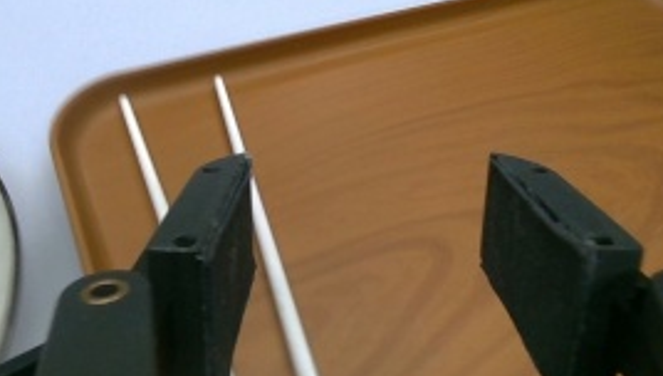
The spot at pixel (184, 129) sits 22.2 cm from the camera.
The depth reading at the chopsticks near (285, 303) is 18.0 cm.
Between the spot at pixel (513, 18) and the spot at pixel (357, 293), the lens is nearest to the spot at pixel (357, 293).
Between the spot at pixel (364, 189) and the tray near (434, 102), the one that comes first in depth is the spot at pixel (364, 189).
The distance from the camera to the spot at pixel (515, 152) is 24.2 cm.
